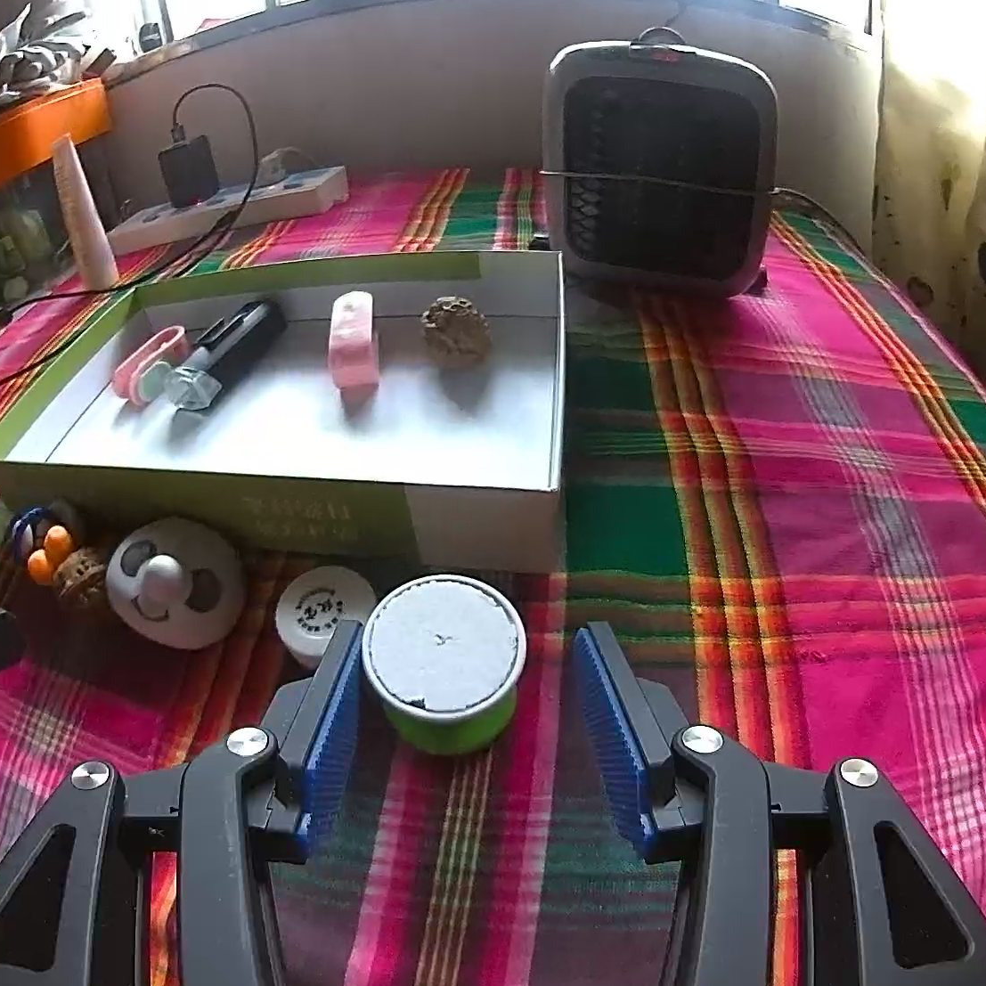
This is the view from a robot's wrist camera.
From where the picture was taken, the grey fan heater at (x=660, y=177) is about 21.4 cm away.
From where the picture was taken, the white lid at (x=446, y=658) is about 10.7 cm away.
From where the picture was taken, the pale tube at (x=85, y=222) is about 32.6 cm away.
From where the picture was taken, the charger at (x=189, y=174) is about 40.6 cm away.
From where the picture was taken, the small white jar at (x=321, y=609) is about 13.2 cm away.
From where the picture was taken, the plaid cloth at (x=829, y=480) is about 16.9 cm away.
